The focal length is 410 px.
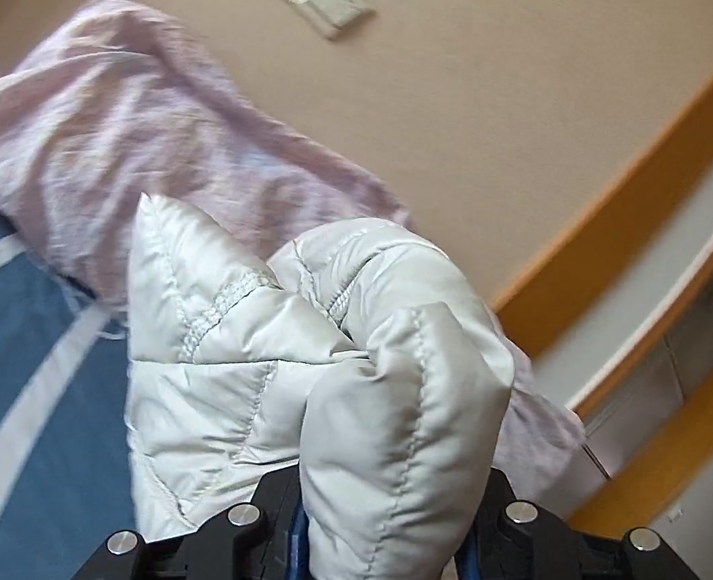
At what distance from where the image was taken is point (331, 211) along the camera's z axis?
0.504m

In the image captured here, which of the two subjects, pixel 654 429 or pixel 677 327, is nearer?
pixel 677 327

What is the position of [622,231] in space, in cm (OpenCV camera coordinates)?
(51.8, -12.8, 68.5)

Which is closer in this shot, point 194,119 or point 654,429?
point 194,119

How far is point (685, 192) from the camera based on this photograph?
0.678 metres

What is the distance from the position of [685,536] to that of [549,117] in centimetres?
208.5

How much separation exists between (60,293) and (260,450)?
0.387 metres

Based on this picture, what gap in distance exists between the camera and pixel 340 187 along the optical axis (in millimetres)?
523

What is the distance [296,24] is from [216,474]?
1.994 ft

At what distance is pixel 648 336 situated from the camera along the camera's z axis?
0.775 metres

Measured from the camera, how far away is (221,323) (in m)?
0.107

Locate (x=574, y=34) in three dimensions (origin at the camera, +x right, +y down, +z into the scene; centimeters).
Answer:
(37.7, -47.5, 56.4)

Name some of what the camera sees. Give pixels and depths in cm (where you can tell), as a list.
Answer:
- crumpled pink duvet [131, 136]: 38.1 cm
- quilted off-white jacket [320, 378]

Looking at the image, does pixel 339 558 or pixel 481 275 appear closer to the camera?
pixel 339 558

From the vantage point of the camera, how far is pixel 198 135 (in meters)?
0.431

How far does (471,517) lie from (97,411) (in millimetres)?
337

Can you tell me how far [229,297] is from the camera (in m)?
0.110

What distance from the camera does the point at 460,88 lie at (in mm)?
579
